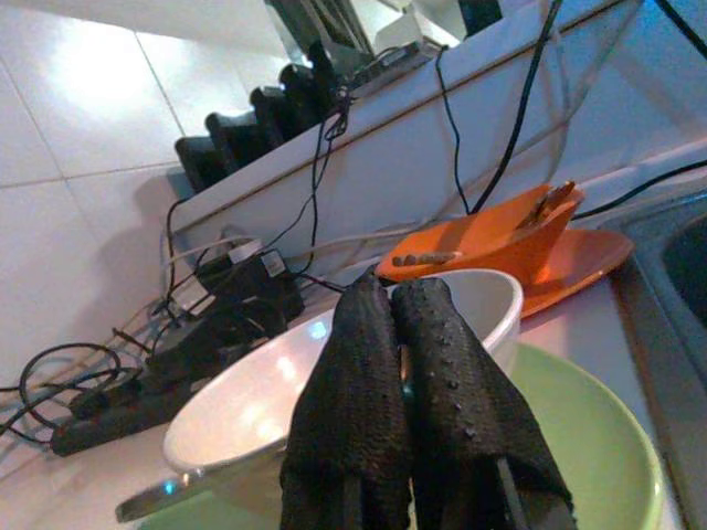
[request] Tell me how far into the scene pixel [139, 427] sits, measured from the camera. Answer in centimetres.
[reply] Around 45.6 centimetres.
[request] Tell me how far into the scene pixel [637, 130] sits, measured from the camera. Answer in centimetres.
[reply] Around 46.0 centimetres.
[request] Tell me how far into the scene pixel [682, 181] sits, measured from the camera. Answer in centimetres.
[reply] Around 44.9 centimetres.
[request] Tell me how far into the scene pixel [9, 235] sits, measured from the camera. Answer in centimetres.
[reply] Around 58.2 centimetres.
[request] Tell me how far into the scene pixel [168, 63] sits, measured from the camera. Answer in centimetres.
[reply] Around 90.9 centimetres.
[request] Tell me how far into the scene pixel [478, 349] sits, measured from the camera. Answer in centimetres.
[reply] Around 7.0 centimetres.
